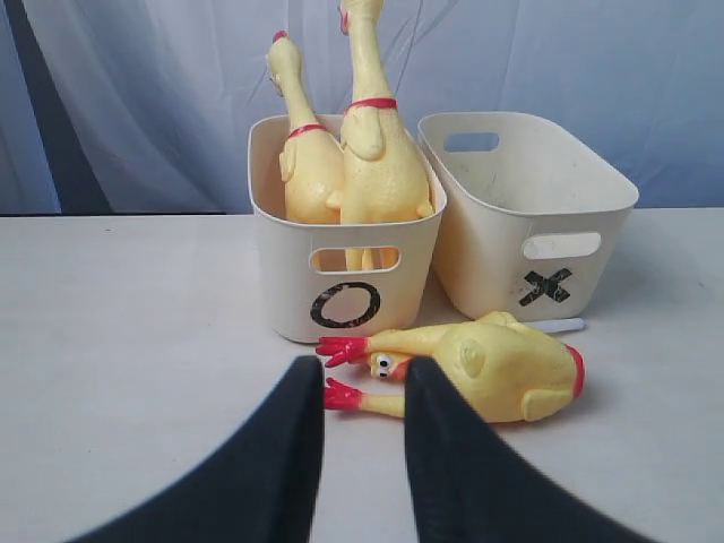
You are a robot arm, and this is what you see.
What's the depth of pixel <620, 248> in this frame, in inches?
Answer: approx. 28.6 in
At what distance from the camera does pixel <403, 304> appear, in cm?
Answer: approx. 53.1 cm
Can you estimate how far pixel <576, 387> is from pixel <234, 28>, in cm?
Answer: approx. 60.8 cm
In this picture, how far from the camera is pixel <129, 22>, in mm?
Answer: approx. 769 mm
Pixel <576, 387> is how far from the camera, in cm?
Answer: approx. 47.9 cm
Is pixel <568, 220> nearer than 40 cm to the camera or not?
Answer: nope
